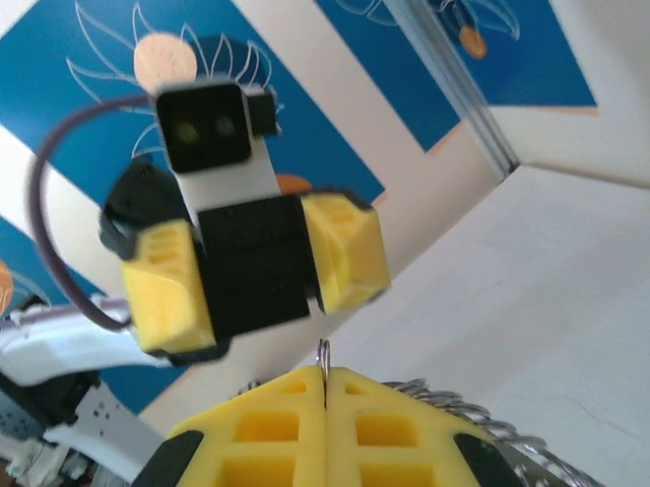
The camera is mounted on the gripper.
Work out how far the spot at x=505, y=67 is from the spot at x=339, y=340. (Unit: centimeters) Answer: ~56.2 centimeters.
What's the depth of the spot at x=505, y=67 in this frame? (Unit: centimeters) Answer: ~64.0 centimeters.
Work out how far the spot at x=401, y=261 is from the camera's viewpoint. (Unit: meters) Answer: ~0.876 meters.
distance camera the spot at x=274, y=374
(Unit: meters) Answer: ~0.900 meters.
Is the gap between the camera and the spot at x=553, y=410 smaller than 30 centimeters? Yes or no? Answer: No.
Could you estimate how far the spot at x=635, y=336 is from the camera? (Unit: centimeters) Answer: ~43.0 centimeters.
